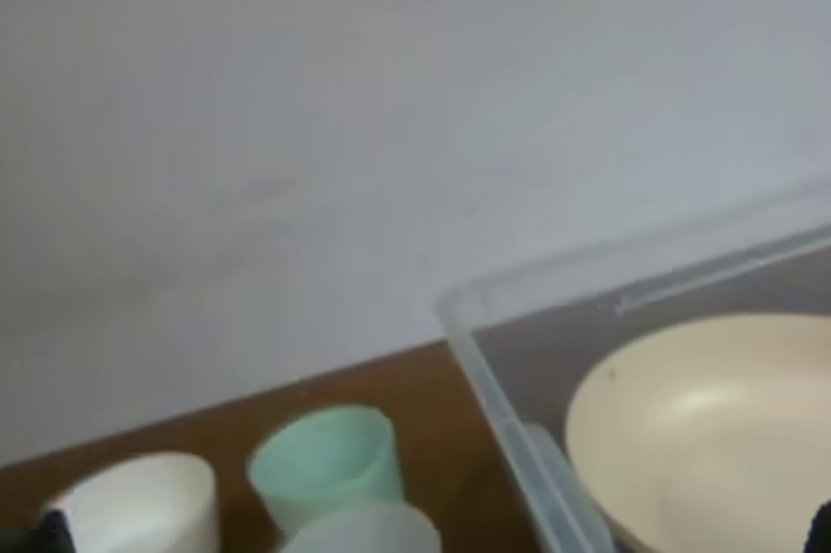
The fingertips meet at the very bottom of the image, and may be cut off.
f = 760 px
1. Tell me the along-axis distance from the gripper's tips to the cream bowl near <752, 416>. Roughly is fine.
27 cm
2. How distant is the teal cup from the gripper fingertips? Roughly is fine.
35 cm
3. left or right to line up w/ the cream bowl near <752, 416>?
right
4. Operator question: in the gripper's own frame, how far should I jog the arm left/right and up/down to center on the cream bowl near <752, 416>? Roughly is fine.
17 cm right, then 18 cm down
